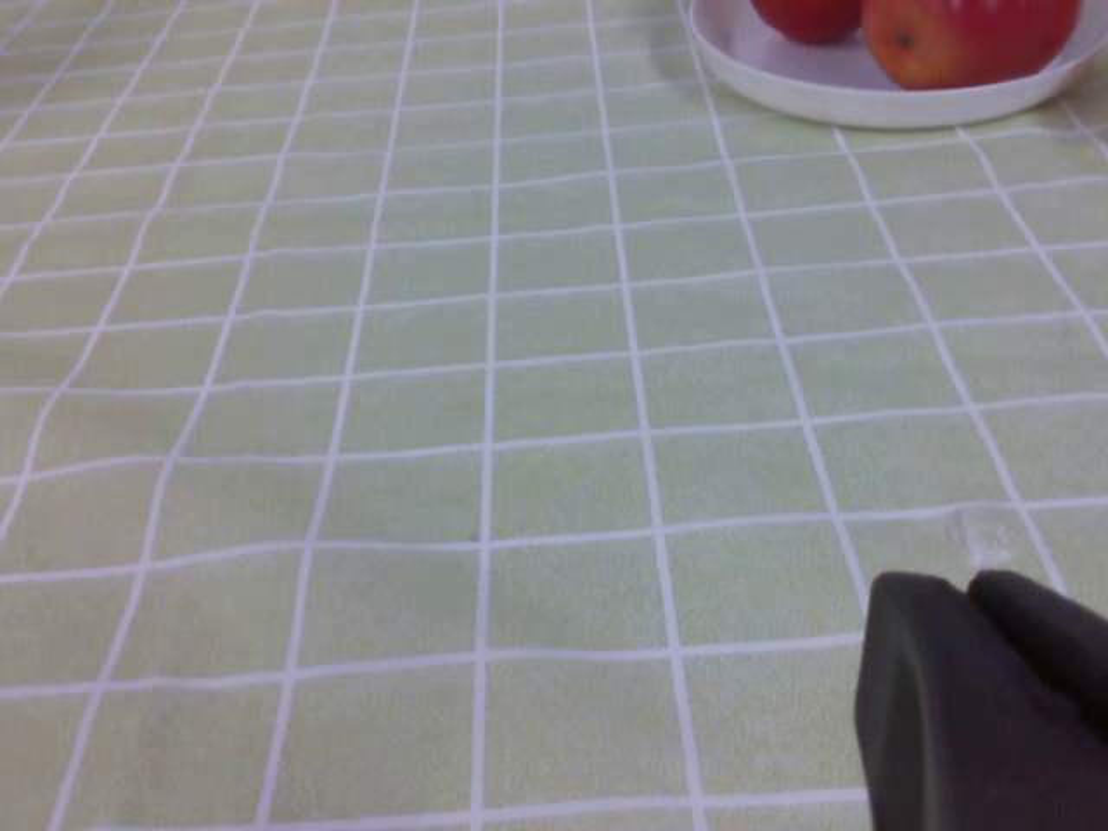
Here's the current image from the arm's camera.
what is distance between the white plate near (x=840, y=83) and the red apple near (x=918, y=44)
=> Roughly 52 mm.
